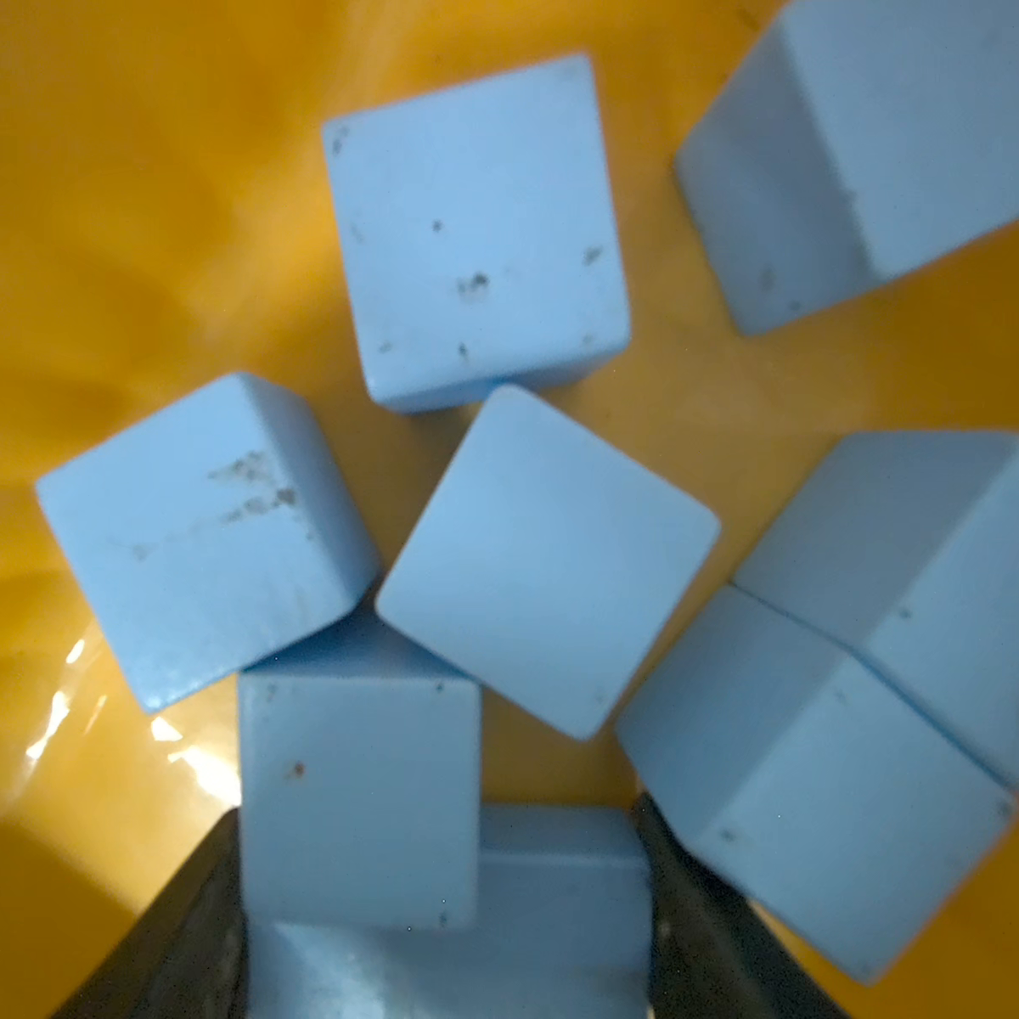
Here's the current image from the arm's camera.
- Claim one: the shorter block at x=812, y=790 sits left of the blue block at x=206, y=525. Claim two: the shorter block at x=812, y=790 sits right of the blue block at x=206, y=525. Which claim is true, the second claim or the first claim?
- The second claim
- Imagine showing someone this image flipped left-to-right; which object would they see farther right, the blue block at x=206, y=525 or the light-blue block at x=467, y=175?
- The blue block
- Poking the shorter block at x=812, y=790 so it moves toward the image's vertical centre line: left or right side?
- Right
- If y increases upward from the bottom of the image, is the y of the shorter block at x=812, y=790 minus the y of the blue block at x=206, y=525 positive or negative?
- Negative
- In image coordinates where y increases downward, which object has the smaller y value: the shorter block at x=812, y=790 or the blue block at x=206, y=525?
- The blue block
